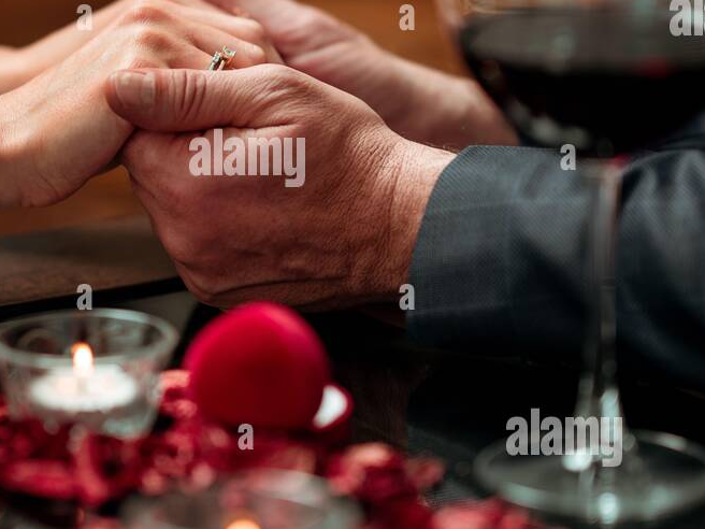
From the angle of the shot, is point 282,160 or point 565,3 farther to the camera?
point 282,160

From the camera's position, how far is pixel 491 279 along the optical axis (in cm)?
96

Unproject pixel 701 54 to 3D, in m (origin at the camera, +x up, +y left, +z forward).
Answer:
(0.09, -0.15, 0.68)

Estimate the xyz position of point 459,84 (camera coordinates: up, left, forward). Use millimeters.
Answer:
(191, -113, 1636)

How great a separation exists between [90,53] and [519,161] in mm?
411

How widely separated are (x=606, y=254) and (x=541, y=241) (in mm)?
222

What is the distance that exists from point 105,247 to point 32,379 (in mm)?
521

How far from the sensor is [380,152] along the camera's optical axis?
1.13 metres

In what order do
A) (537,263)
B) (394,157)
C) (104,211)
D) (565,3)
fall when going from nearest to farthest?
(565,3), (537,263), (394,157), (104,211)

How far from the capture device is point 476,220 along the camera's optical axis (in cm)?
98

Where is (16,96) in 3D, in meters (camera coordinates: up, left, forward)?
(0.14, 0.27, 1.23)

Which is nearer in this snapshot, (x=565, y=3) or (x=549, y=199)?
(x=565, y=3)

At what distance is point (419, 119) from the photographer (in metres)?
1.60

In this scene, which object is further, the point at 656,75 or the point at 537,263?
the point at 537,263

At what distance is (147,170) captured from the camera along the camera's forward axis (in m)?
1.16

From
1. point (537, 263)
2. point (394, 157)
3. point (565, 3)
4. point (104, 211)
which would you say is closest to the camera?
point (565, 3)

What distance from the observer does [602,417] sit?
74 cm

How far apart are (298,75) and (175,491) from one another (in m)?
0.56

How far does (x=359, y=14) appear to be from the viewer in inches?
128

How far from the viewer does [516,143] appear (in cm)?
152

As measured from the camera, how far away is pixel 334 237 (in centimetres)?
109

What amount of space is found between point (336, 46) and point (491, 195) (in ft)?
2.01

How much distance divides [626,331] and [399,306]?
0.20 m
